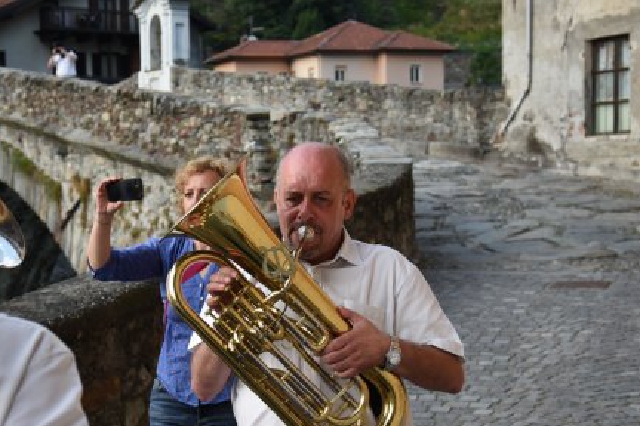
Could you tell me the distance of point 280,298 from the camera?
2.58 meters

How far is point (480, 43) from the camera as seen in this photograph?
4348cm

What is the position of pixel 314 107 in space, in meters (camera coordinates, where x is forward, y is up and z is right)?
(22.27, 2.30, -0.12)

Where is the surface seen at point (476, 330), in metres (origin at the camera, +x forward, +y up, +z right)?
(8.02, -0.92, 1.22)

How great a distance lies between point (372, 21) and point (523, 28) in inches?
1269

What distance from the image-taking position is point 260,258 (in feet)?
8.52

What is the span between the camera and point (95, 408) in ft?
16.4

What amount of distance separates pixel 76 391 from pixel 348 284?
4.40 ft

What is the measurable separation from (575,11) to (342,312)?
1638 cm

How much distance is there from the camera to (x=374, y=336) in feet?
8.34

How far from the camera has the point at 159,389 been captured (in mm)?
3566

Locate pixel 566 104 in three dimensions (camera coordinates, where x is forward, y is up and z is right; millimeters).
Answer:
(18138, 1886, 4275)

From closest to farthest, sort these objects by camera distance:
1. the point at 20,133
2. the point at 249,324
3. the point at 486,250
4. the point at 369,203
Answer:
1. the point at 249,324
2. the point at 369,203
3. the point at 486,250
4. the point at 20,133

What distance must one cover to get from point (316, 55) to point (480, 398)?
101 ft

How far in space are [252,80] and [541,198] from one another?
10.4 meters

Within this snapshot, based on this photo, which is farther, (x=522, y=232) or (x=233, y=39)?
(x=233, y=39)

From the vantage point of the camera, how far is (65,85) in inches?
614

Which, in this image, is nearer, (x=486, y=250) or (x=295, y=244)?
(x=295, y=244)

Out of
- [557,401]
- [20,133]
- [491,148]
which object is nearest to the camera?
[557,401]

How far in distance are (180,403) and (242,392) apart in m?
0.69

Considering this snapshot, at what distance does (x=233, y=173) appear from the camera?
2709mm

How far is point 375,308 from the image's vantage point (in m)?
2.83

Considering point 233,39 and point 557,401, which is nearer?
point 557,401
